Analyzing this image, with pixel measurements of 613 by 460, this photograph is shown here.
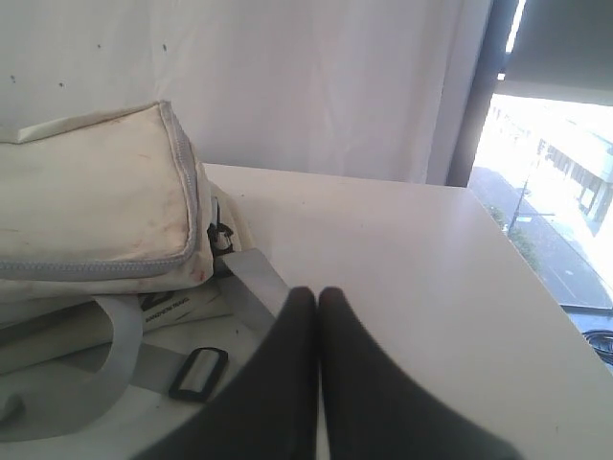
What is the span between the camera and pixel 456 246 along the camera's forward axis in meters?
0.610

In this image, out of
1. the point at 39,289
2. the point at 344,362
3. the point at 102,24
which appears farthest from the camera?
the point at 102,24

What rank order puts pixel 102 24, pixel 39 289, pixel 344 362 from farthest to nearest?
pixel 102 24, pixel 39 289, pixel 344 362

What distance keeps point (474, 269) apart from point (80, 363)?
42.4 cm

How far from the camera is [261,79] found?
751 mm

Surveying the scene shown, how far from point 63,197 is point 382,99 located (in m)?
0.534

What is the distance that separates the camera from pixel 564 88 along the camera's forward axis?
952mm

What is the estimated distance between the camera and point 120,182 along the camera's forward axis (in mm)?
423

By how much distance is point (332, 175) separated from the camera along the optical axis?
794mm

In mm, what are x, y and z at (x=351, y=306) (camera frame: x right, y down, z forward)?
(46, 96, 466)

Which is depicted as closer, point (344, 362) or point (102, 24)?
point (344, 362)

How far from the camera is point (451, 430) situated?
61 millimetres

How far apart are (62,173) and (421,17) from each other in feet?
1.837

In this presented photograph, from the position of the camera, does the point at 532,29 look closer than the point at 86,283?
No

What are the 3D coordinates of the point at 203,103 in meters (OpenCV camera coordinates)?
(-0.165, -0.171, 0.763)

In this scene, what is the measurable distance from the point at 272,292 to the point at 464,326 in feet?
0.661

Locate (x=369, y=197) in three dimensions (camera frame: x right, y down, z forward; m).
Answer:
(0.097, -0.017, 0.723)

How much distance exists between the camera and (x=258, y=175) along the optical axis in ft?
2.458

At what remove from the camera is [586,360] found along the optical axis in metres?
0.435

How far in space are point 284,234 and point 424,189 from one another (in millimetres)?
308

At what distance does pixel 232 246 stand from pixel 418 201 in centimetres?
38.4

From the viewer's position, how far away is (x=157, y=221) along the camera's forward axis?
0.392 metres
